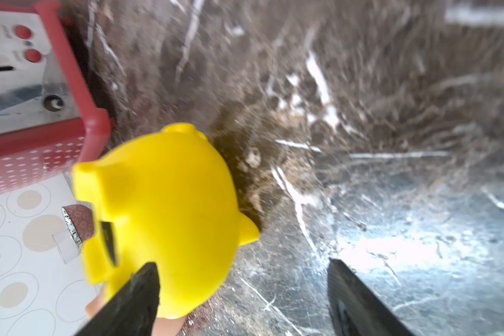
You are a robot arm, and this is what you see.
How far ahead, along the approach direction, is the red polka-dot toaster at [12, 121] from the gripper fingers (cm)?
16.1 cm
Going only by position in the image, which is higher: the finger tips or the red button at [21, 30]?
the red button at [21, 30]
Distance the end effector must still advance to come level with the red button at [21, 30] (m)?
0.226 m
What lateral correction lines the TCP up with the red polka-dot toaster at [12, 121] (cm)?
left by 24.7 cm
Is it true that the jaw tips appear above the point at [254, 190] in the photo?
no
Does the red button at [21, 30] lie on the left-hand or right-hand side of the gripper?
left
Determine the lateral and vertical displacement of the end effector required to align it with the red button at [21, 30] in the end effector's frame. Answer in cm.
left by 26.0 cm, up by 7.9 cm
